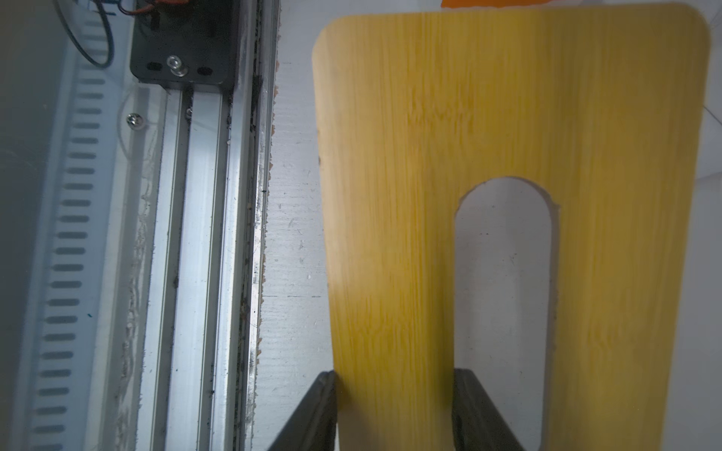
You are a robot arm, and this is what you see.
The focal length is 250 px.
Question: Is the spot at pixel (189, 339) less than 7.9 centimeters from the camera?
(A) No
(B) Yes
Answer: (A) No

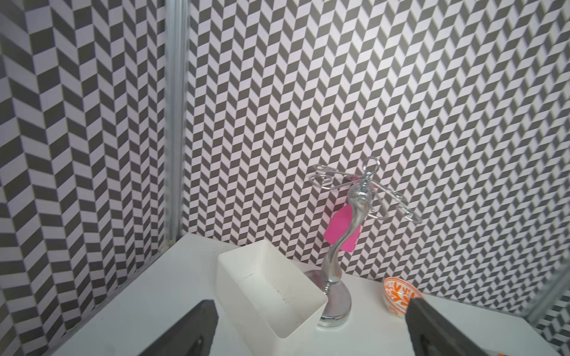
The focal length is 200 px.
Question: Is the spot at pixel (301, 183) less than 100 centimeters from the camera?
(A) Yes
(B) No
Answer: (A) Yes

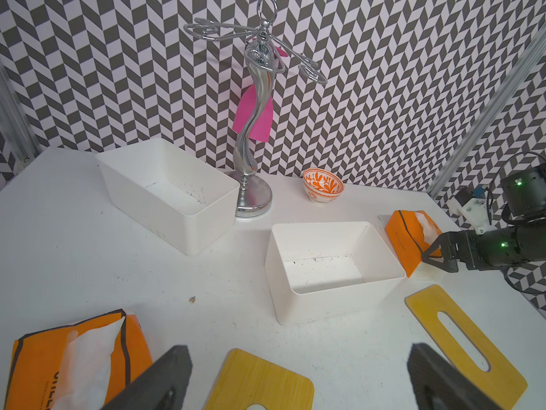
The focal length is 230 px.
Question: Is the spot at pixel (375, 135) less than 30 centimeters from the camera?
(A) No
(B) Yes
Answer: (A) No

